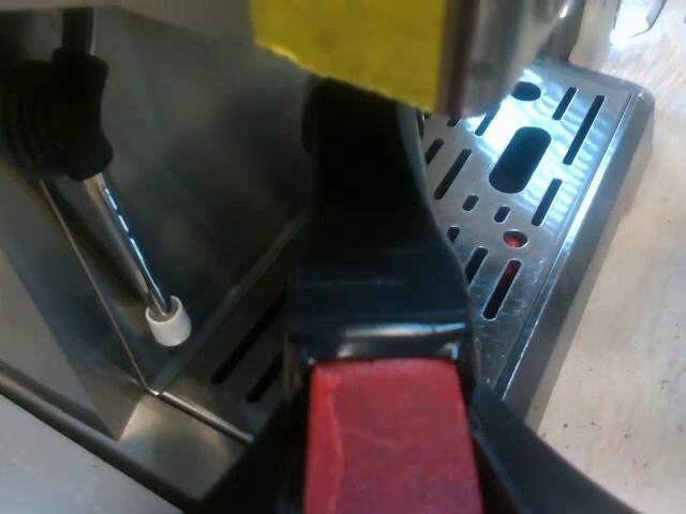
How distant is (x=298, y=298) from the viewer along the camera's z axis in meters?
0.087

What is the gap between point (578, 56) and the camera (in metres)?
0.449

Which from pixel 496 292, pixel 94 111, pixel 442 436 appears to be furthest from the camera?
pixel 496 292

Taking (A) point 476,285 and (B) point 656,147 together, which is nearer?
(A) point 476,285

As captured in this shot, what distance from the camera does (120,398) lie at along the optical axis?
0.764 ft

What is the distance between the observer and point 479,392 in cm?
10.4

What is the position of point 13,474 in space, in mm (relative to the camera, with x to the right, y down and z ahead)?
(-118, 70, 228)

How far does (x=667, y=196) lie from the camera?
1.317 feet

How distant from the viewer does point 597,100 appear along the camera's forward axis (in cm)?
36.5

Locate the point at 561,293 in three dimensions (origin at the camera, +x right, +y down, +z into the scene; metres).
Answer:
(0.090, 0.009, 0.280)

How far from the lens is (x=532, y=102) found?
36.4 cm

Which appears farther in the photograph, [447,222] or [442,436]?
[447,222]

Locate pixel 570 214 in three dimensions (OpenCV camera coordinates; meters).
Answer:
(0.103, -0.028, 0.306)

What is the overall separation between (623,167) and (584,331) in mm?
86

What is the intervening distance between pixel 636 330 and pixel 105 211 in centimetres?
26.9

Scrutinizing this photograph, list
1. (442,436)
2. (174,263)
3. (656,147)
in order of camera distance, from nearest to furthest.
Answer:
(442,436)
(174,263)
(656,147)

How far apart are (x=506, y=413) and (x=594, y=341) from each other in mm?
253

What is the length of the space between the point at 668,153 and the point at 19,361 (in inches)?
15.53

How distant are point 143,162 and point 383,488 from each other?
0.472ft

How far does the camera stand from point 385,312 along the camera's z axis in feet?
0.278

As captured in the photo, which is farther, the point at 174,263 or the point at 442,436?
the point at 174,263

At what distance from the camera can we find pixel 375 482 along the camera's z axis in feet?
0.240

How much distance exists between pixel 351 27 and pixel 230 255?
7.47 inches
